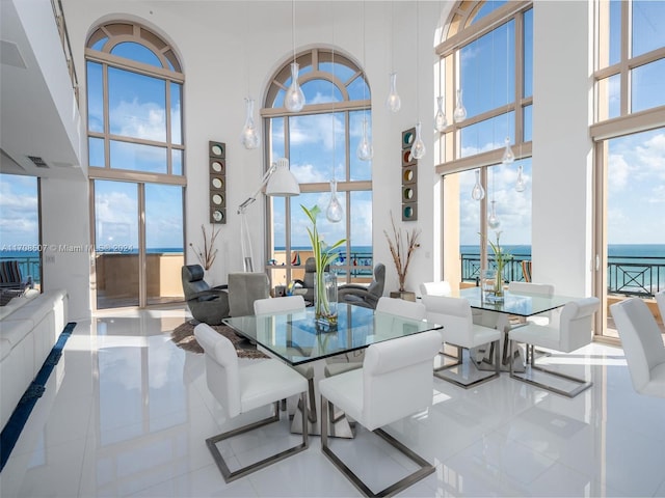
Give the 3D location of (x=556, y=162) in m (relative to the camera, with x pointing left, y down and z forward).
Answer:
(-2.98, -1.15, 4.61)

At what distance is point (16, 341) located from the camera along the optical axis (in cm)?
278

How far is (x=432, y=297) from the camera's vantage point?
3.29 metres

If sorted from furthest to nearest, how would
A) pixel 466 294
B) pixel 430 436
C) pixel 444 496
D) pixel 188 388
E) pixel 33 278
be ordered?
pixel 33 278, pixel 466 294, pixel 188 388, pixel 430 436, pixel 444 496

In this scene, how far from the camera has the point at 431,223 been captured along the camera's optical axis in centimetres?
660

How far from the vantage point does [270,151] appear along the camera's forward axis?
8.30 metres

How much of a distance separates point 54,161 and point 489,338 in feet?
19.8

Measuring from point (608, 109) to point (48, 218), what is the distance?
8.56 meters

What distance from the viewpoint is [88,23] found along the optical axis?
6289mm

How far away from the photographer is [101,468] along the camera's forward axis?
82.4 inches

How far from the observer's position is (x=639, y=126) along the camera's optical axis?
390cm

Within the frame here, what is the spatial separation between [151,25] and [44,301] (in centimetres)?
590

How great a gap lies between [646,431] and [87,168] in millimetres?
8221

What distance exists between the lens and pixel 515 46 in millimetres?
5320

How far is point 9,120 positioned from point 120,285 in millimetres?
4315

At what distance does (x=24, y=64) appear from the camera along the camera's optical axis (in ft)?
7.85

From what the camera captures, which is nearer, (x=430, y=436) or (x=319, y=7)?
(x=430, y=436)

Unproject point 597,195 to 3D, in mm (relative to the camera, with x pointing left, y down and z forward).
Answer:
(-3383, -682, 4418)

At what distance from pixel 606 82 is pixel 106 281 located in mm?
8729

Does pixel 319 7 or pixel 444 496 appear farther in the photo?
pixel 319 7

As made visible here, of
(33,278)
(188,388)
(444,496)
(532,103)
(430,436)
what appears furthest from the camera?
(33,278)

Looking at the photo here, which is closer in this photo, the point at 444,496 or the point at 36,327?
the point at 444,496

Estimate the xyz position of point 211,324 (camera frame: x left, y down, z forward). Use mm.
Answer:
(1865, 1160, 5340)
